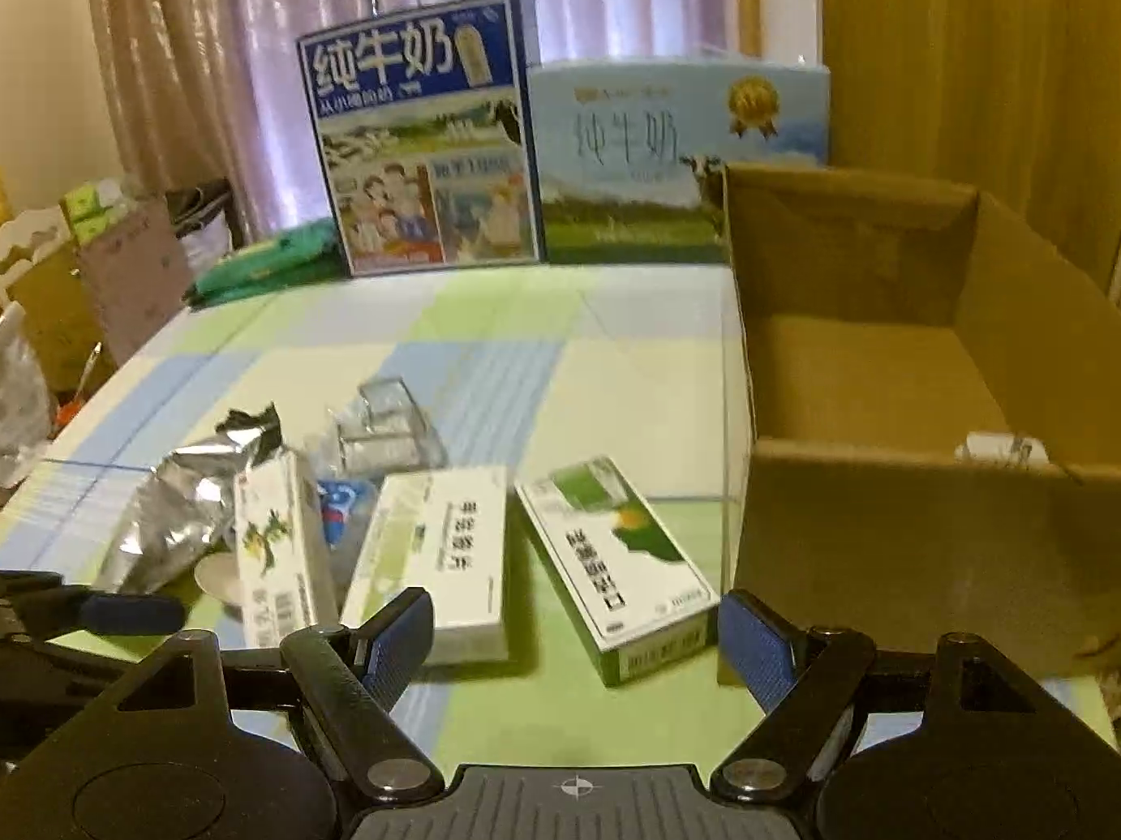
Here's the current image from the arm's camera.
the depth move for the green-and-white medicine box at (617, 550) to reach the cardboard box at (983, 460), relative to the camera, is closer
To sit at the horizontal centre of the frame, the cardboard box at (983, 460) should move left.
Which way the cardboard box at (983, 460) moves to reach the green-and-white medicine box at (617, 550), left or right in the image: left.
